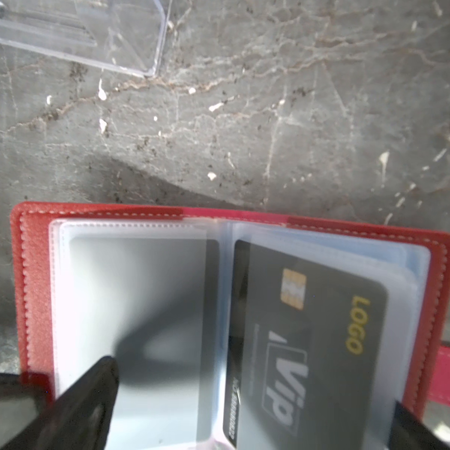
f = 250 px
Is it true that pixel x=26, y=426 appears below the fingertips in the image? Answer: Yes.
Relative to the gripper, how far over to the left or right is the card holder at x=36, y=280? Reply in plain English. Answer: The lateral shift required before the jaws line up with the card holder at x=36, y=280 is 6.6 cm to the left.
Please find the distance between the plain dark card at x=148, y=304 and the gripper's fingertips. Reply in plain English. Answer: The plain dark card at x=148, y=304 is located 3.7 cm from the end effector's fingertips.
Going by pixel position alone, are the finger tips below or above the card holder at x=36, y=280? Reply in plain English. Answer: In the photo, the finger tips are below the card holder at x=36, y=280.
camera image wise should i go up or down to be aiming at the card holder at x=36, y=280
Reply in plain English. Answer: In this camera frame, the fingers aim at the card holder at x=36, y=280 once they move up.
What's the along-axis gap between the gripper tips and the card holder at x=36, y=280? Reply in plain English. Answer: The remaining forward travel before the fingers are even with the card holder at x=36, y=280 is 1.0 cm.
